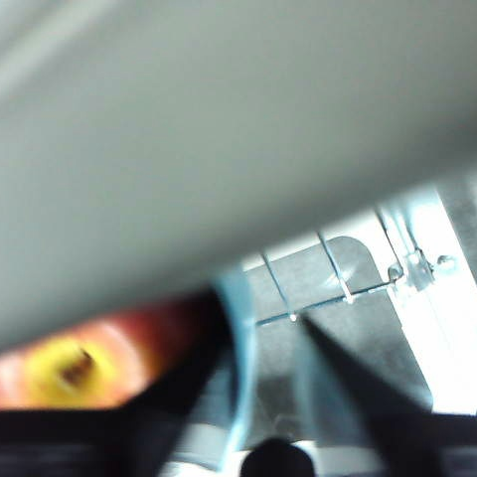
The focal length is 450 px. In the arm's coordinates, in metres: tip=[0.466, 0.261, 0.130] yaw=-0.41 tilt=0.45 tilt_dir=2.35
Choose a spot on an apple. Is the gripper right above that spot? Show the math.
Apple: pixel (64, 366)
Spot straight below the gripper: (354, 248)
Error right in the picture ~ -0.025 m
Error up in the picture ~ 0.007 m, ignoring height (the point only appears below the landing spot because of the viewpoint)
Picture right, in the arm's axes = (cos(yaw), sin(yaw)) = (cos(-0.41), sin(-0.41)) = (0.917, -0.399)
Picture up, in the arm's axes = (-sin(yaw), cos(yaw)) = (0.399, 0.917)
Move = error right * picture right + error up * picture up = -0.025 * (0.917, -0.399) + 0.007 * (0.399, 0.917) = (-0.020, 0.016) m
New position = tip + move = (0.466, 0.261) + (-0.020, 0.016) = (0.446, 0.277) m
Distance to move = sqrt((-0.020)**2 + 0.016**2) = 0.026 m
Lined up (within 0.02 m)? 0.026 >= 0.02, so no
